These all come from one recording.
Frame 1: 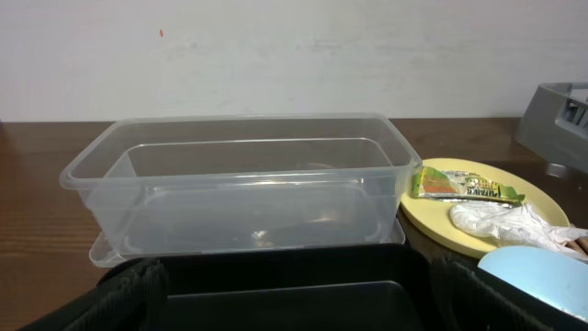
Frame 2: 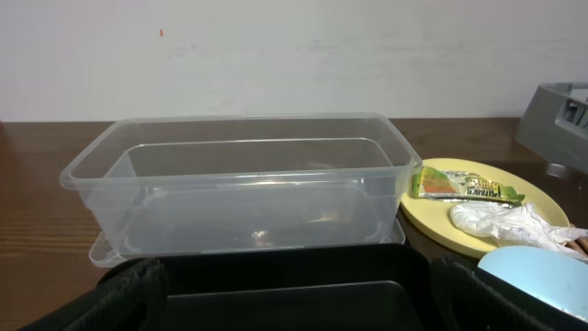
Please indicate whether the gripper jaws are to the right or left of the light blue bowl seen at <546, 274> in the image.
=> left
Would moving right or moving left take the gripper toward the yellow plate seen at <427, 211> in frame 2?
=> right
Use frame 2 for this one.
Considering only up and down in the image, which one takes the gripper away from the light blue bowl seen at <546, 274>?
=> up
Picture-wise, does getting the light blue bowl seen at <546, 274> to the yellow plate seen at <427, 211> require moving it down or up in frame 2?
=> up
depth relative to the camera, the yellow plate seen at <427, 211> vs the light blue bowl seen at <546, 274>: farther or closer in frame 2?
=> farther
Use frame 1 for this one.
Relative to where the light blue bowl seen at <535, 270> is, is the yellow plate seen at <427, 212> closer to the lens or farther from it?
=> farther
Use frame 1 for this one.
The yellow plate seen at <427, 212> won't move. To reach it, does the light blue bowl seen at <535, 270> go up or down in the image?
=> up
